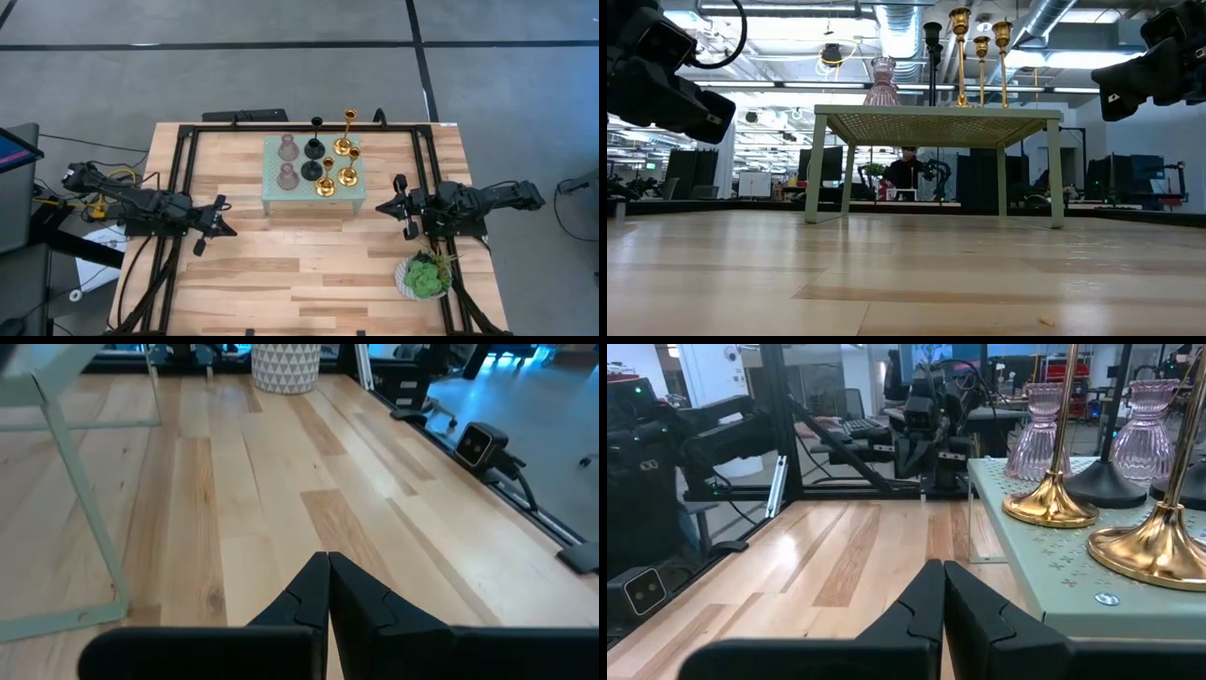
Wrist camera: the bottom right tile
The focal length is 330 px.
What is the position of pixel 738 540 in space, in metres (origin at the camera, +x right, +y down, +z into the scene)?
(-0.296, 0.051, 0.580)

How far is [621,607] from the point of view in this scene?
36.5cm

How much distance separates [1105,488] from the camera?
256 millimetres

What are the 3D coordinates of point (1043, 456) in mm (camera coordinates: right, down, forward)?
(135, -54, 322)

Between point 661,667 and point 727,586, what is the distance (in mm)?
141

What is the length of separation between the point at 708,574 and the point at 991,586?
1.321ft

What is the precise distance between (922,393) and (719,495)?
22.22 inches

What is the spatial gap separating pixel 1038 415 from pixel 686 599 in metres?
0.47

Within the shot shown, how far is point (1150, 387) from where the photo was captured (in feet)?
1.02

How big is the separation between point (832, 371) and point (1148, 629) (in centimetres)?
433.3

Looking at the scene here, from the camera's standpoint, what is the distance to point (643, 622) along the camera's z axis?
379mm

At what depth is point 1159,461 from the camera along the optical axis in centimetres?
31.3

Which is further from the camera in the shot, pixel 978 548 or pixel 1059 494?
pixel 978 548

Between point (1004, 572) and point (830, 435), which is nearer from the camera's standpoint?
point (1004, 572)

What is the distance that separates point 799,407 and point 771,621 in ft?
1.65

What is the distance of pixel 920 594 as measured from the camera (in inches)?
3.06

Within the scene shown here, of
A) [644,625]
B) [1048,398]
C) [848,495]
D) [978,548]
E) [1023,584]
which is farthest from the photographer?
[848,495]

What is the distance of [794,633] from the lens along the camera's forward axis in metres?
0.35

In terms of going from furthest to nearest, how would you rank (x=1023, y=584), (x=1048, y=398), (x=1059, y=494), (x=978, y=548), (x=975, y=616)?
(x=978, y=548), (x=1048, y=398), (x=1059, y=494), (x=1023, y=584), (x=975, y=616)

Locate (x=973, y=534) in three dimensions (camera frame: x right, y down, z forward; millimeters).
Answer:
(118, 40, 575)

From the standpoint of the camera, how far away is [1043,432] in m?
0.32

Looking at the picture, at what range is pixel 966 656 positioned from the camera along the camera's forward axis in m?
0.07

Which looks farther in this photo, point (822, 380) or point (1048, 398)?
point (822, 380)
